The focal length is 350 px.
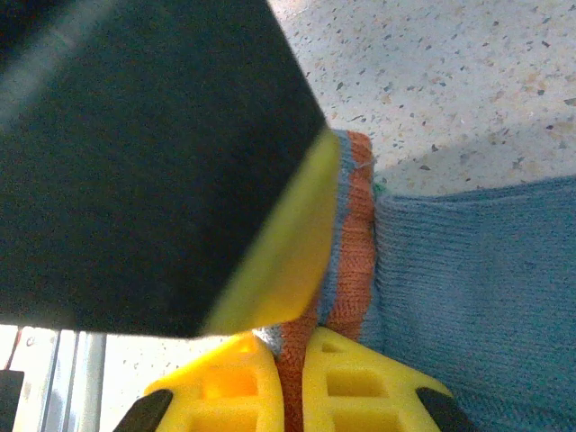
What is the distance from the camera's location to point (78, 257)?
36 mm

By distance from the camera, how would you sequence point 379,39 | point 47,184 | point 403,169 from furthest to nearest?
point 379,39 > point 403,169 > point 47,184

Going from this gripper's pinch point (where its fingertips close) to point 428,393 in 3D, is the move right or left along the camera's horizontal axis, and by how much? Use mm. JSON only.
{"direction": "right", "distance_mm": 23}

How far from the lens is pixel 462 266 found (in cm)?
9.7

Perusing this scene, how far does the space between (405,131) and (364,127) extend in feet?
0.06

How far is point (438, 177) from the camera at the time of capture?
114 millimetres

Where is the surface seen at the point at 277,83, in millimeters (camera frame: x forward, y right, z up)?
(49, -2, 19)

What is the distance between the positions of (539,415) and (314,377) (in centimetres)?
5.3

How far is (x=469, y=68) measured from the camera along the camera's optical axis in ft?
0.40

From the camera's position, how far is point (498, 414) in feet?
0.27

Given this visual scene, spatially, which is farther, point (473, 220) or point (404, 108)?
point (404, 108)

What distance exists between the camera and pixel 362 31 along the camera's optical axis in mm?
168

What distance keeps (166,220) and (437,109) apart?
113mm

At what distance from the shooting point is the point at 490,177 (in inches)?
4.06

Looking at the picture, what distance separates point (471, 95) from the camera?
0.385 feet

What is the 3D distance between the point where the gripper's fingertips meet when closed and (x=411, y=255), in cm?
4.3

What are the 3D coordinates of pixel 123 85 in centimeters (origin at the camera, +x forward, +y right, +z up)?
(3.9, -1.8, 1.5)

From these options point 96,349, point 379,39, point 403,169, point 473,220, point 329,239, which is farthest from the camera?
point 96,349

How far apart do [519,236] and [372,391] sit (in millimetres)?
57

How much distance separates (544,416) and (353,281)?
0.164 ft

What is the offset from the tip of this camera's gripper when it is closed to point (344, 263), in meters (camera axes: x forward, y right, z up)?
(0.001, 0.013, 0.023)

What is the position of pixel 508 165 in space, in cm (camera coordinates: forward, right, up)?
(10.1, 6.3, 1.6)

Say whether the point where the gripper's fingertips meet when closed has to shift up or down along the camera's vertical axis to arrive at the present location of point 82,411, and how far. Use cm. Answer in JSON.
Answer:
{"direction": "down", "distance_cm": 7.4}

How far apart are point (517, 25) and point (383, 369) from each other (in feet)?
0.39

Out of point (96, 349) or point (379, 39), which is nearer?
point (379, 39)

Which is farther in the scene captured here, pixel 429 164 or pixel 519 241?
pixel 429 164

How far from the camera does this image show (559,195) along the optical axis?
88mm
